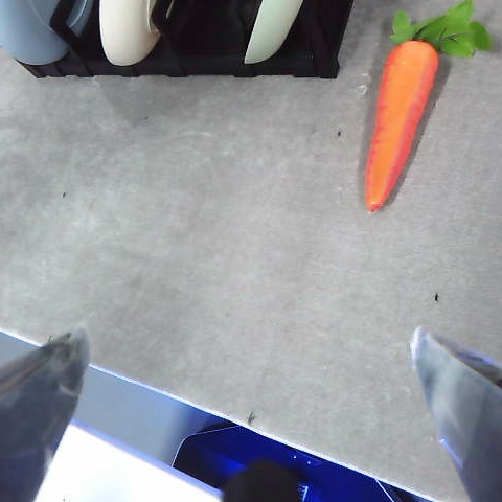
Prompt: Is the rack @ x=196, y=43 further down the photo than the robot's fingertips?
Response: no

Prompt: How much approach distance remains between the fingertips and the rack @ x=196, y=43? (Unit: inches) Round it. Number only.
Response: 17

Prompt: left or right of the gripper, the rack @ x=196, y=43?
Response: left

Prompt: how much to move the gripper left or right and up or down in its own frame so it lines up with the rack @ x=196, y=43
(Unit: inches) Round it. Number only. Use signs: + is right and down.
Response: -2, -4

